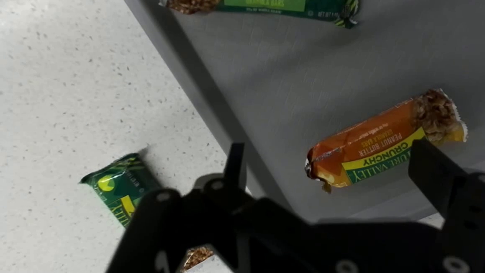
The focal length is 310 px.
From this photo, how wide is the orange granola bar? A rough figure will do.
About 42 millimeters.
Need the orange granola bar's length. A rough figure will do.
About 123 millimeters.
